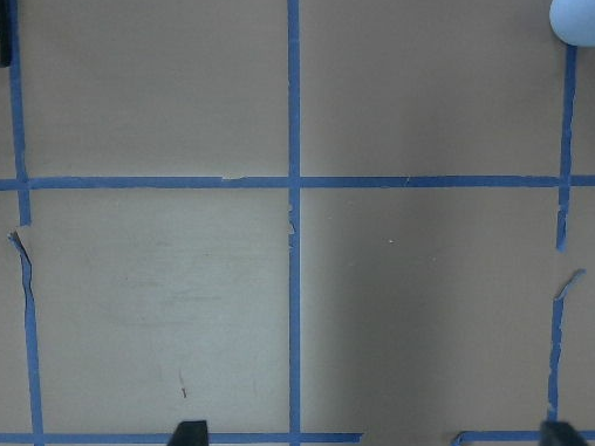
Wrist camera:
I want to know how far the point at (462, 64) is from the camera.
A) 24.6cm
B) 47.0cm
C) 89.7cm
B
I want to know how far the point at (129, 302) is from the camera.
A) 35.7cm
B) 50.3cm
B
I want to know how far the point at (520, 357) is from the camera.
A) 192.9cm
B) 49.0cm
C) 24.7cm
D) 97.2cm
B
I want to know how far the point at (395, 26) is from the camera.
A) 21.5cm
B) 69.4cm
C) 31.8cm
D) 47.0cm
D
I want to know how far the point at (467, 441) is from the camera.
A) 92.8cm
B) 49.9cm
B
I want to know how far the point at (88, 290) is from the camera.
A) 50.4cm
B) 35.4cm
A
